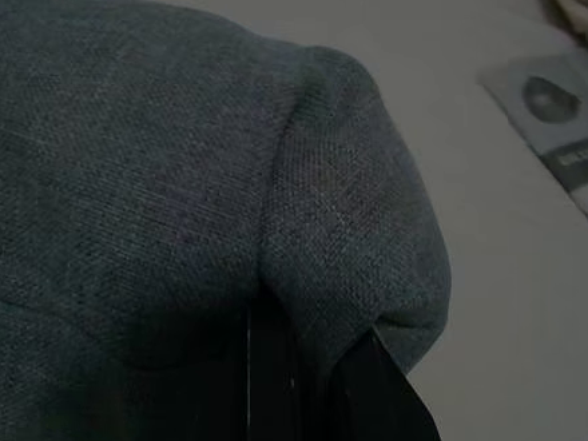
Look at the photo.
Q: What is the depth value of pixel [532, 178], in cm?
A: 43.9 cm
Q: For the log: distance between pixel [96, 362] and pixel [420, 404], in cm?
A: 5.6 cm
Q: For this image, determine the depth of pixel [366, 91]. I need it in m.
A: 0.103 m
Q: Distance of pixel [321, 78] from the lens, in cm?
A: 9.8 cm
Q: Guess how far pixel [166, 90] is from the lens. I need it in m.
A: 0.094 m
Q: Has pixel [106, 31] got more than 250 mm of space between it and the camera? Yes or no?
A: no
